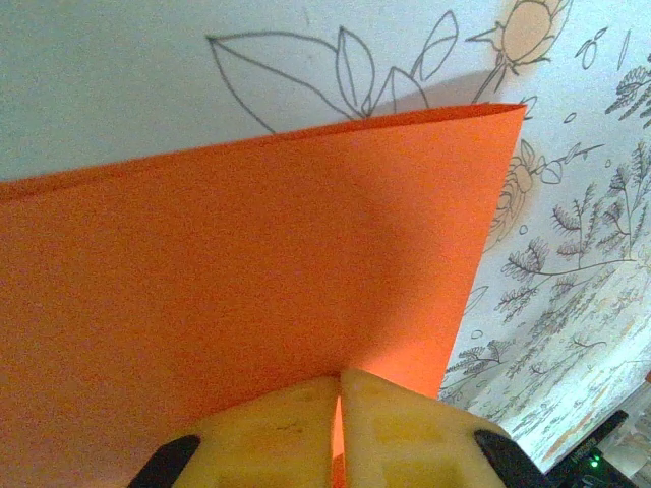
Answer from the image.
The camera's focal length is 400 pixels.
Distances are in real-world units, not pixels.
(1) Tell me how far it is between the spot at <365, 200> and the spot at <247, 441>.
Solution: Approx. 4.3 cm.
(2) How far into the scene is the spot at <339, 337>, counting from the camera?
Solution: Approx. 8.2 cm.
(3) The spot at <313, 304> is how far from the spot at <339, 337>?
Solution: Approx. 1.3 cm.
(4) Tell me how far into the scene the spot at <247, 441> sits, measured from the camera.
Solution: Approx. 6.3 cm.
